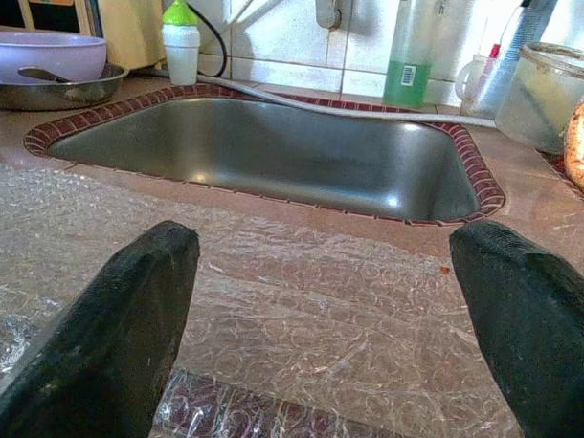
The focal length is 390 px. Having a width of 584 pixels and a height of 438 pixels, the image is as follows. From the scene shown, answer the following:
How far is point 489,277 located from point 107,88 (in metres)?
0.472

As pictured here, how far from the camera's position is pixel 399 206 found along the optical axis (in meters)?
0.562

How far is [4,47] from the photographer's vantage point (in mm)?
384

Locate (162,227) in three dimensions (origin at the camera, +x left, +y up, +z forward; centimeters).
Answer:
(3.1, -0.2, 9.3)

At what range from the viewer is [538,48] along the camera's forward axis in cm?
45.0

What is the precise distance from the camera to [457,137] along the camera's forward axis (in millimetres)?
462

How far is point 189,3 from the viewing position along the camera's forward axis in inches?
24.53

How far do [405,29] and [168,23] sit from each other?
1.090 feet

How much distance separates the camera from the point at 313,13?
1.935 ft

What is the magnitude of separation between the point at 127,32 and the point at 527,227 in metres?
0.553

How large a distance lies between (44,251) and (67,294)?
0.040 meters

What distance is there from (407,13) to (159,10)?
387 mm

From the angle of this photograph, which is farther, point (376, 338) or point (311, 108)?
point (311, 108)

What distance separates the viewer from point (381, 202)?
0.581 meters

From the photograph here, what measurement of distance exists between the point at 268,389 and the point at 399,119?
46.3 centimetres

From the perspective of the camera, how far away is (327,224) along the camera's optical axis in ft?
0.783

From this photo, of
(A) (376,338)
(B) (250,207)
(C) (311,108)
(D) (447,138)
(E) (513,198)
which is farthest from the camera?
(C) (311,108)

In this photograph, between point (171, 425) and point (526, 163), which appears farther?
point (526, 163)

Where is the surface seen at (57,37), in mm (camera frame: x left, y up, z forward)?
(307, 238, 499)

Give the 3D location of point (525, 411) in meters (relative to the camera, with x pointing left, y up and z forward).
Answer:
(-0.045, -0.037, 0.074)

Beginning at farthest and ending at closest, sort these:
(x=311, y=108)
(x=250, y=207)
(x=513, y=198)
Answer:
(x=311, y=108), (x=513, y=198), (x=250, y=207)

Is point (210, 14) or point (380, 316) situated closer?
point (380, 316)

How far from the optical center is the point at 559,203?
295mm
